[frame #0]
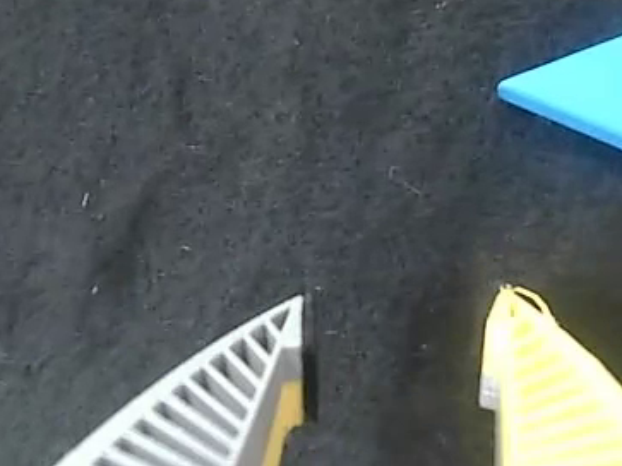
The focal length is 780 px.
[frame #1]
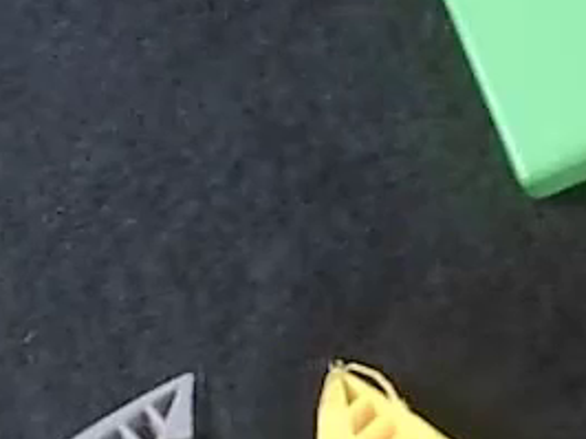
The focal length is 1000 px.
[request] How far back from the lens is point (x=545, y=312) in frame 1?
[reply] ~12.1 centimetres
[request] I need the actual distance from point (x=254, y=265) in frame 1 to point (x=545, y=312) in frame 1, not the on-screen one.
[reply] ~4.0 centimetres
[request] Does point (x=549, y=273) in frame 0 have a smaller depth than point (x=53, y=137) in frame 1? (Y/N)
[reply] Y
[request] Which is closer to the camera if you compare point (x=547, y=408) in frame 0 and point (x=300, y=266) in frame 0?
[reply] point (x=547, y=408) in frame 0
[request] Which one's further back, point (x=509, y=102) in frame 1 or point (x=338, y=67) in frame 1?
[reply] point (x=338, y=67) in frame 1
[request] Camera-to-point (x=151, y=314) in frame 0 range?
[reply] ~15.4 centimetres
